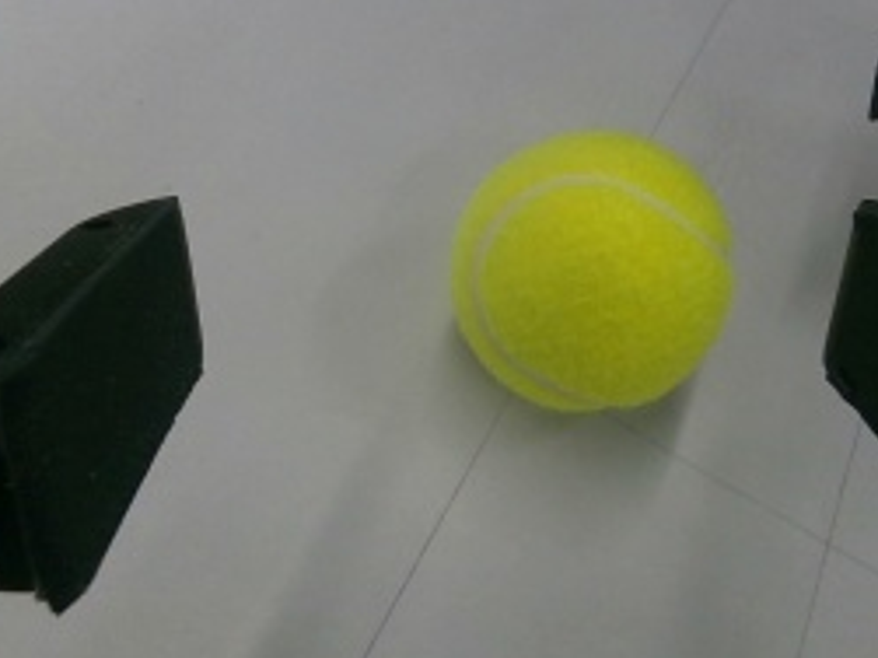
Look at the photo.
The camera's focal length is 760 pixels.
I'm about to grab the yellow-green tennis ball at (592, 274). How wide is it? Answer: Maybe 6.1 centimetres.
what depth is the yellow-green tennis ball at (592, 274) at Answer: It's roughly 15.6 centimetres from the lens.
